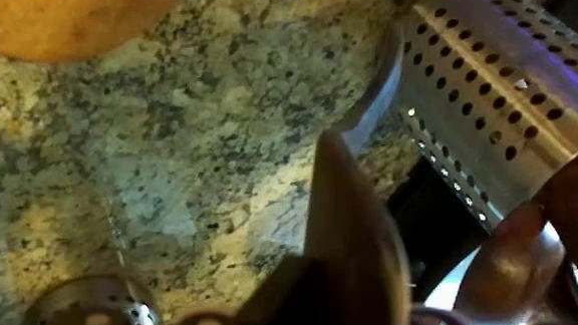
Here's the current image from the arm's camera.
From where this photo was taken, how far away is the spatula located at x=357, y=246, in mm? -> The estimated depth of the spatula located at x=357, y=246 from the camera is 140 millimetres.
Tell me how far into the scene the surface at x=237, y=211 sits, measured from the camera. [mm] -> The surface at x=237, y=211 is at a depth of 595 millimetres.
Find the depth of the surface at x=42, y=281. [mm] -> The estimated depth of the surface at x=42, y=281 from the camera is 561 millimetres.
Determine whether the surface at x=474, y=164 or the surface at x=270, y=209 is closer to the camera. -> In the comparison between the surface at x=474, y=164 and the surface at x=270, y=209, the closer to the camera is the surface at x=474, y=164.
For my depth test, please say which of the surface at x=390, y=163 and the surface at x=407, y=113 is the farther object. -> Depth comparison of the surface at x=390, y=163 and the surface at x=407, y=113: the farther is the surface at x=390, y=163.
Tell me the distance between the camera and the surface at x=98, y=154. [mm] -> In this image, the depth of the surface at x=98, y=154 is roughly 510 millimetres.
